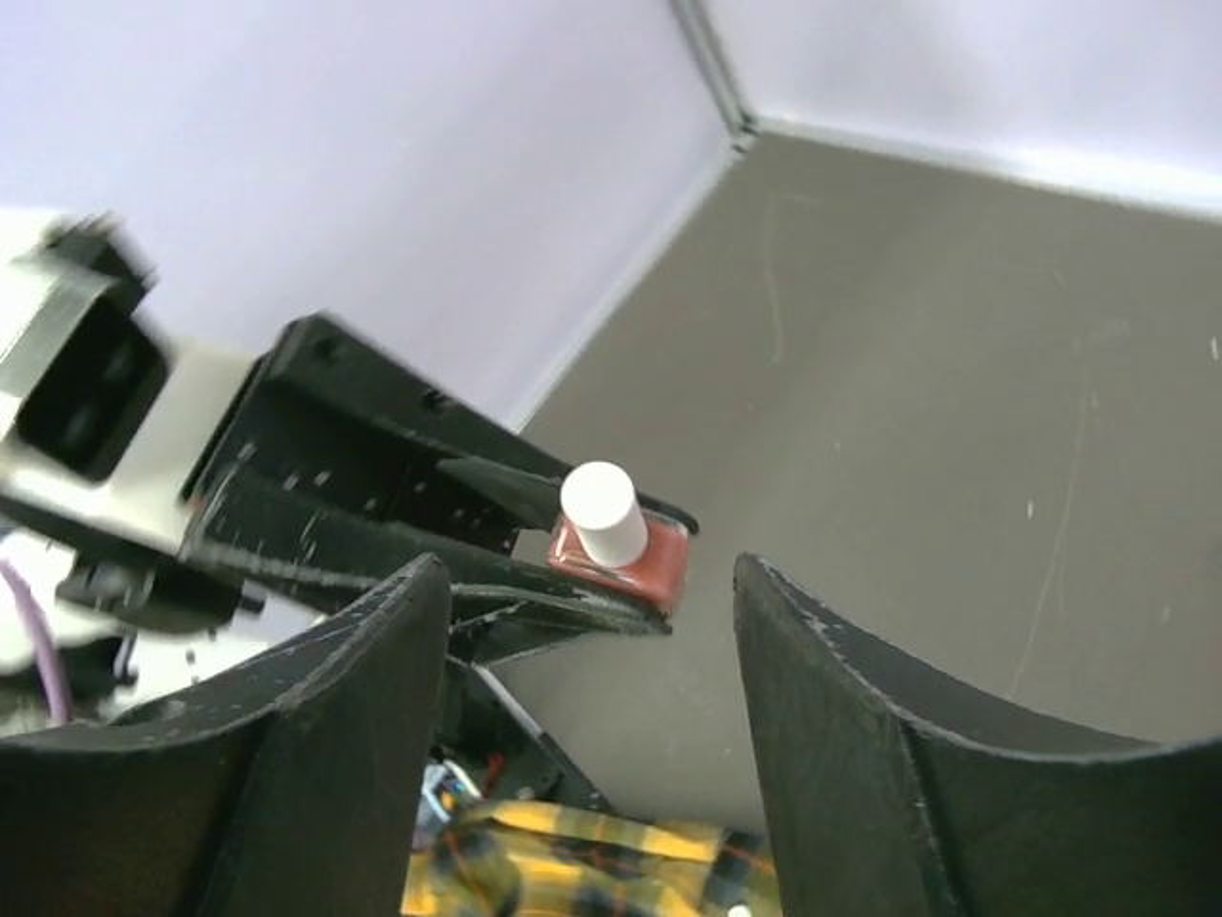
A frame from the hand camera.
Operator: Please provide the camera-relative position of the nail-polish bottle as an (x, y, z) triple in cm, using the convention x right, y up, z backward.
Robot: (-0.1, -1.8, -17.0)
